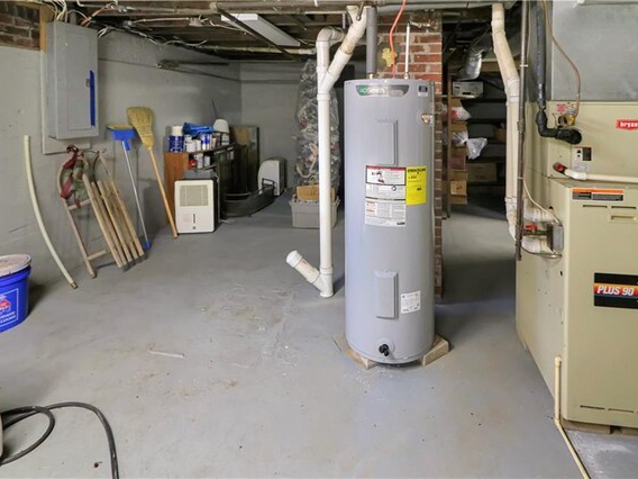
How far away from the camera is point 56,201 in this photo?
4069 mm

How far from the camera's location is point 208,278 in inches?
165

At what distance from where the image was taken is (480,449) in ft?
6.64

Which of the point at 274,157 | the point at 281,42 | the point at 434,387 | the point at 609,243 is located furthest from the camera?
the point at 274,157

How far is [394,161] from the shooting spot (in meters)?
2.42

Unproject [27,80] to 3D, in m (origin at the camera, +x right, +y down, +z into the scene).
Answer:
(-2.22, -1.21, 3.70)

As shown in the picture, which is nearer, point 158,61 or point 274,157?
point 158,61

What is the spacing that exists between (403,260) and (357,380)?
0.67 m

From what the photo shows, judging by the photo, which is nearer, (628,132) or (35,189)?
(628,132)

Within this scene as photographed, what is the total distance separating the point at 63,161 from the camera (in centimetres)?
414

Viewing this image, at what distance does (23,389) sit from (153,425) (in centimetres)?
81

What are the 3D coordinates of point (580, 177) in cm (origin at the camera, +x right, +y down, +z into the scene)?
(111, -27, 212)

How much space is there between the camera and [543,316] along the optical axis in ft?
8.02

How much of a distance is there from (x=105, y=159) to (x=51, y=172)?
82cm

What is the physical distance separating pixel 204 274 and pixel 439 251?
2.01 m

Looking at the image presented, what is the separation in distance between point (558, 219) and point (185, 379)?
77.1 inches

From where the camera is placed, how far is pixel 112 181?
4671 mm

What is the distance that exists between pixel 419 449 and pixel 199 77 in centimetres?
617

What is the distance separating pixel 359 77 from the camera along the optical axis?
816cm

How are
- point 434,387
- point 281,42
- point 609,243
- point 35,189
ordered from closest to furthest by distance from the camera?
point 609,243 < point 434,387 < point 35,189 < point 281,42

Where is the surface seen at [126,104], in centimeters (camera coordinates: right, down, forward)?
(-200, -140, 506)

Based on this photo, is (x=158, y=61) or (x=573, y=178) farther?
(x=158, y=61)

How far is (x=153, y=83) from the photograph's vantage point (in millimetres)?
5571
